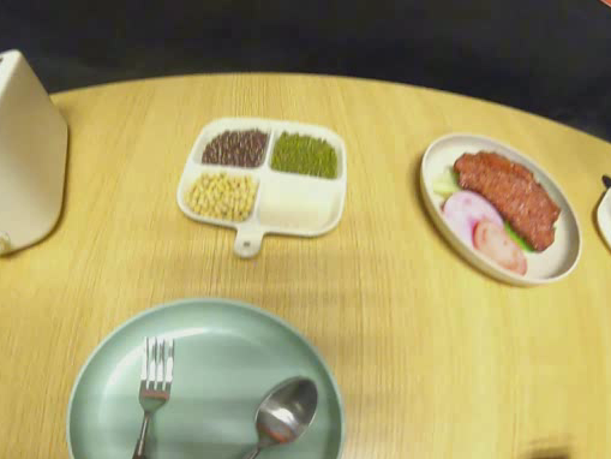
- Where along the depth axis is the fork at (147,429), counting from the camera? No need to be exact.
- 9 in
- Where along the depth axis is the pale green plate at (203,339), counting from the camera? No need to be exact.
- 12 in
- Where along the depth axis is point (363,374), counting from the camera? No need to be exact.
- 12 in
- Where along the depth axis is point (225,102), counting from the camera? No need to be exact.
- 20 in
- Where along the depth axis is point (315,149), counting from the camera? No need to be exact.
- 17 in
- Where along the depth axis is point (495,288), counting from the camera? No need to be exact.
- 14 in
